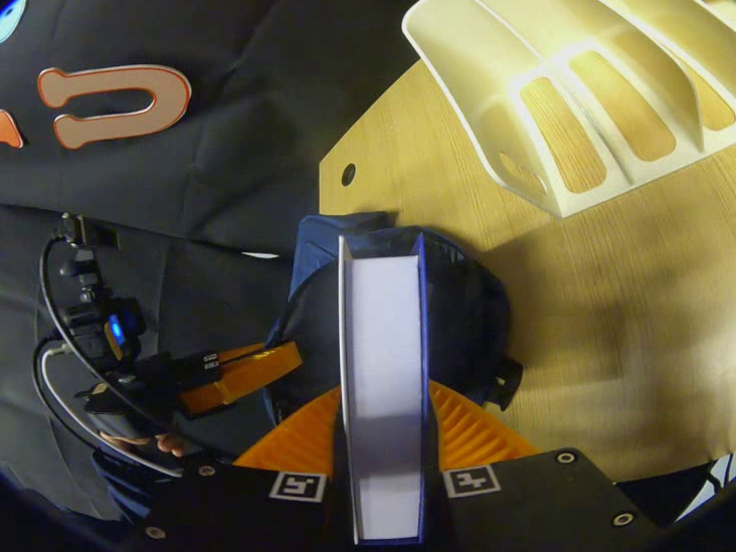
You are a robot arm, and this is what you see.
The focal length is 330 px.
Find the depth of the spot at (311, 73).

46.7 centimeters.

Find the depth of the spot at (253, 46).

36.4 centimeters.

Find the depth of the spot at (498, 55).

26.3 centimeters.

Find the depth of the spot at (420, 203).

46.8 centimeters.

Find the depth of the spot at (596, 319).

24.2 centimeters.

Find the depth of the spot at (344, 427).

11.2 centimeters.

